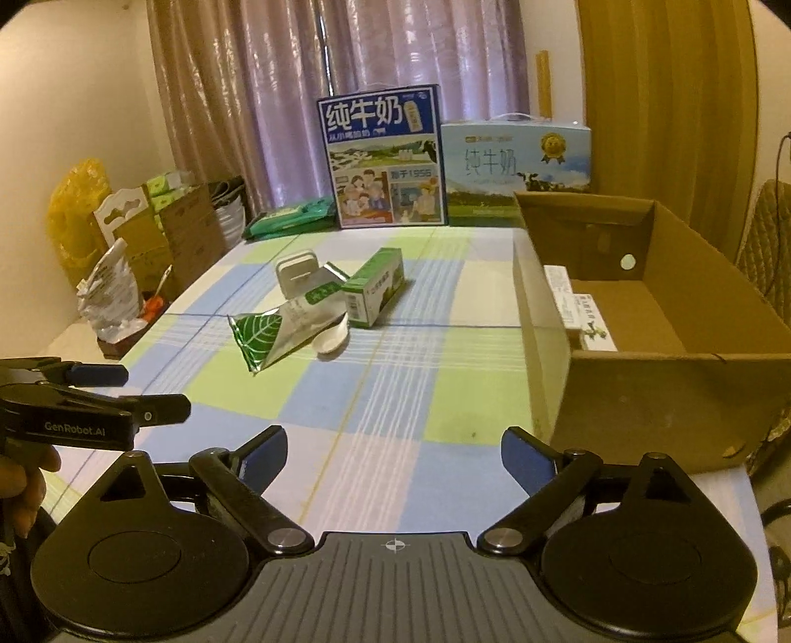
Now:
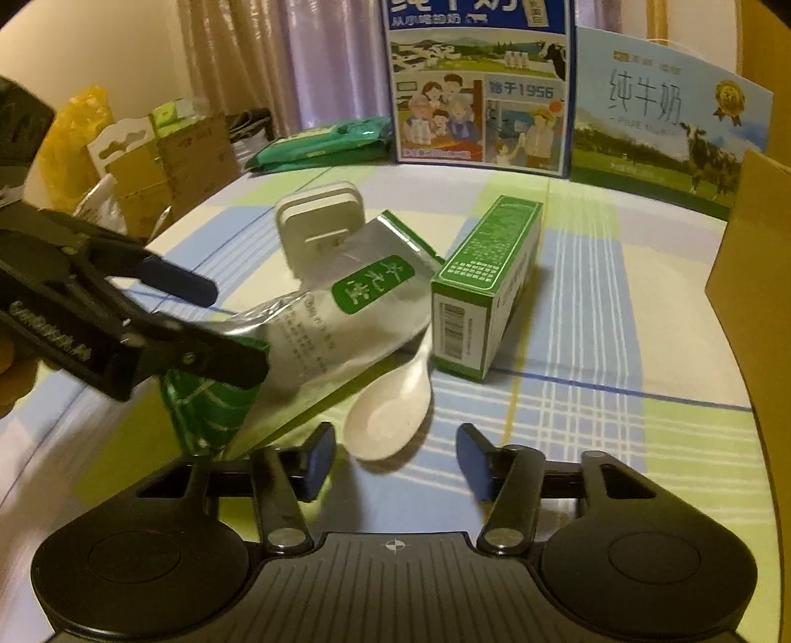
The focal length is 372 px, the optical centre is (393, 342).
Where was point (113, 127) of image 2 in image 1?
[113, 196]
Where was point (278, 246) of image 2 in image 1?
[276, 283]
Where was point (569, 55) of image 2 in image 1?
[438, 145]
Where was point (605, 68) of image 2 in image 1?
[461, 149]
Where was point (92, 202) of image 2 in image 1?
[108, 261]
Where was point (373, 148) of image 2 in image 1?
[325, 220]
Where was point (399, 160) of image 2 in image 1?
[342, 226]
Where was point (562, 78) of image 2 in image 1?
[435, 161]
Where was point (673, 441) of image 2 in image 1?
[459, 341]
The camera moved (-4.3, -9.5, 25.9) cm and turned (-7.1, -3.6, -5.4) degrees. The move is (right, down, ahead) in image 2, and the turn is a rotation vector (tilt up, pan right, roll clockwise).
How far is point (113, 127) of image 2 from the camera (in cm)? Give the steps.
Same point in image 1: (113, 196)
Lens distortion: too large to triangulate
Depth by eye ≈ 87.4 cm
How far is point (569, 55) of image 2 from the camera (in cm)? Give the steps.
Same point in image 1: (438, 145)
Lens distortion: too large to triangulate
Depth by eye ≈ 27.8 cm
